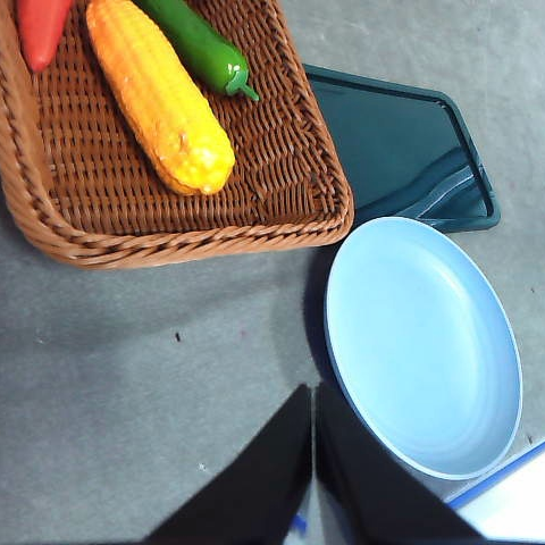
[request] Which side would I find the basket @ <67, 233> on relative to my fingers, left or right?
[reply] left
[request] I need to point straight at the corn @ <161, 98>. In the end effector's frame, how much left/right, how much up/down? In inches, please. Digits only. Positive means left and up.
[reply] 3.4, 2.4
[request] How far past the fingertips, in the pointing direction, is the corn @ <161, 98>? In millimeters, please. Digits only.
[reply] 204
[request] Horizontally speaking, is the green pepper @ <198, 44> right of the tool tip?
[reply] no
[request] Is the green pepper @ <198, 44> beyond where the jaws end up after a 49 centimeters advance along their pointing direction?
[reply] no
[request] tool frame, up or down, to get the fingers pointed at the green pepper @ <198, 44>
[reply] up
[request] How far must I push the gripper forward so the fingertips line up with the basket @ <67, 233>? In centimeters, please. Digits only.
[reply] 11.1
